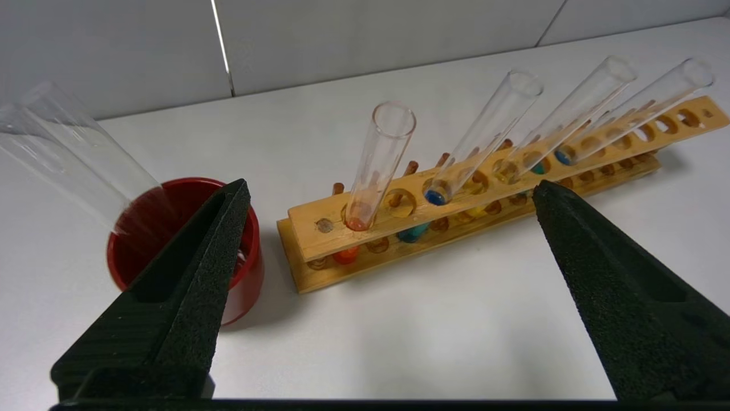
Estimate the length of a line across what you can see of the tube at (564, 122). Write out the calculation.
Actual size: about 10.2 cm
Opposite edges: (508, 182), (624, 60)
Apparent size = sqrt((624 - 508)^2 + (182 - 60)^2) = 168 px
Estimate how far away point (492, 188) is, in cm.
26.2
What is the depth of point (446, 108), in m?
0.417
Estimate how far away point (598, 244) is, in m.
0.091
